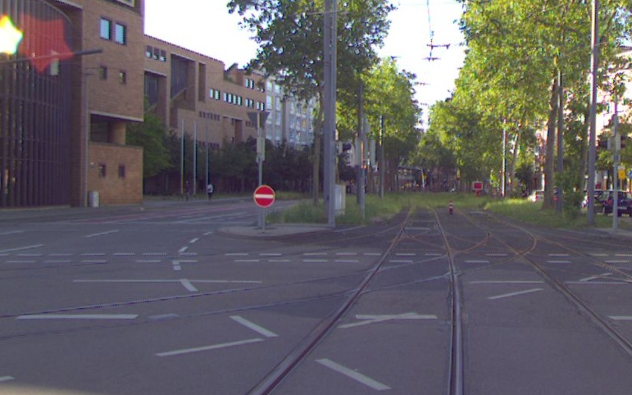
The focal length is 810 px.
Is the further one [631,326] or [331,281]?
[331,281]

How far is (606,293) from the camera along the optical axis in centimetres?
1131

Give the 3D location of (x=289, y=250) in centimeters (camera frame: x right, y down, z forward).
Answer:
(-56, 114, 1832)

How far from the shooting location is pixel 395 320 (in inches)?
359

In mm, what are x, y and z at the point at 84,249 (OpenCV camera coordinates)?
(-5021, 1096, 18316)

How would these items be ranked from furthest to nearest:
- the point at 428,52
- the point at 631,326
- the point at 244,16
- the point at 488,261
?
the point at 244,16 > the point at 428,52 > the point at 488,261 > the point at 631,326

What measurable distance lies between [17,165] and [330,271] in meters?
35.3

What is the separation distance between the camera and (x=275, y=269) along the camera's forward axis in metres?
14.3

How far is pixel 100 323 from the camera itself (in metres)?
8.87

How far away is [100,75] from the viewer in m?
57.6

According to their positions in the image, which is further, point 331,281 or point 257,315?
point 331,281

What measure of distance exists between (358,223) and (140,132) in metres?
50.2

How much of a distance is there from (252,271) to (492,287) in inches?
165

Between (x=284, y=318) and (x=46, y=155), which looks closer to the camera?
(x=284, y=318)

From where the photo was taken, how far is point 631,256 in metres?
17.0

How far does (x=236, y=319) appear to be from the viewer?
9063mm

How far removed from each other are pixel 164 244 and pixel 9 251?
3440 millimetres

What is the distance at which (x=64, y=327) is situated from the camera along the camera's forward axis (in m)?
8.58

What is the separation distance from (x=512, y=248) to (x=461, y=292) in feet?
26.1

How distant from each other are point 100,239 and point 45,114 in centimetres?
2933

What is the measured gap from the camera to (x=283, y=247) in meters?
18.9

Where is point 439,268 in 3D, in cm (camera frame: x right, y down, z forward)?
(224, 123, 1455)

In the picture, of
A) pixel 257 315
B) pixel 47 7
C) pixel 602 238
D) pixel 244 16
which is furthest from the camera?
pixel 47 7
